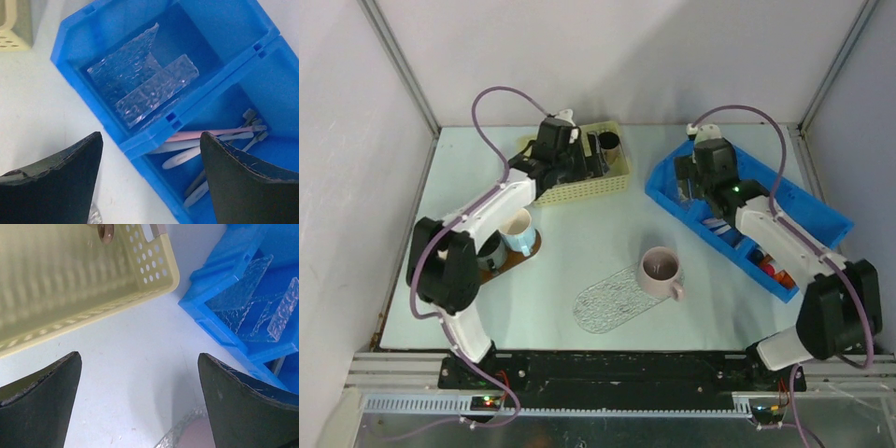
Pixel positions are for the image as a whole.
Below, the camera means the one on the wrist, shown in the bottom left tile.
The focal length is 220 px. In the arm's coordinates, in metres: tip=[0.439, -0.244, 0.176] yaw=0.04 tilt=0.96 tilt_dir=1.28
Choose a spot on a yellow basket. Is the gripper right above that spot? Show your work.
Yellow basket: at (26, 284)
Going straight down, the gripper lands at: (89, 346)
Gap right in the picture ~ -0.077 m
Gap up in the picture ~ 0.076 m
Picture right, in the arm's axes = (cos(yaw), sin(yaw)) = (cos(0.04), sin(0.04)) = (0.999, 0.040)
Picture up, in the arm's axes = (-sin(yaw), cos(yaw)) = (-0.040, 0.999)
Move = gap right * picture right + gap up * picture up = -0.077 * (0.999, 0.040) + 0.076 * (-0.040, 0.999) = (-0.080, 0.073) m
Target = tip + move = (0.439, -0.244) + (-0.080, 0.073) = (0.359, -0.171) m
Distance to move = sqrt((-0.080)**2 + 0.073**2) = 0.108 m
Lined up (within 0.02 m)? 0.108 >= 0.02, so no
